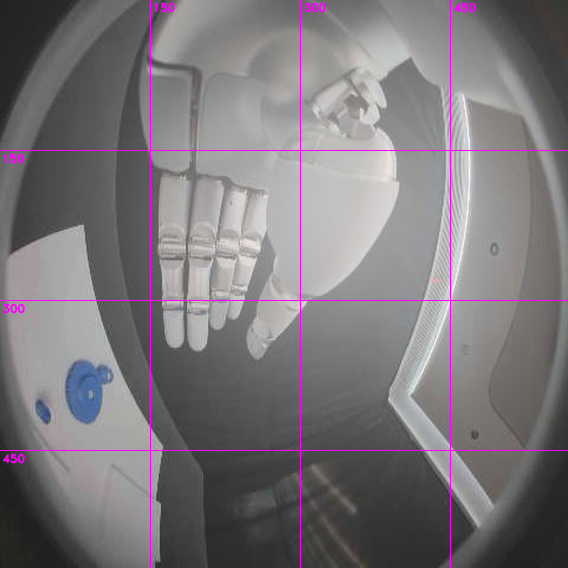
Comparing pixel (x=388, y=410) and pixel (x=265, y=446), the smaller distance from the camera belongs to pixel (x=265, y=446).
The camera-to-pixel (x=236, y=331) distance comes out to six hundred ninety-six millimetres.
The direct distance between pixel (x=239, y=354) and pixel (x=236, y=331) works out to one hundred eight millimetres.
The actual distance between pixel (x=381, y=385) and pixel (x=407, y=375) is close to three hundred eighteen millimetres.
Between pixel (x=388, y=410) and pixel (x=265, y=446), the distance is one thousand three hundred ninety-nine millimetres.
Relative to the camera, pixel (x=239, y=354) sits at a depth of seven hundred thirty-four millimetres.
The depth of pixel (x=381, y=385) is one thousand three hundred sixty-one millimetres.
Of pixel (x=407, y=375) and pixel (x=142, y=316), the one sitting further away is pixel (x=407, y=375).
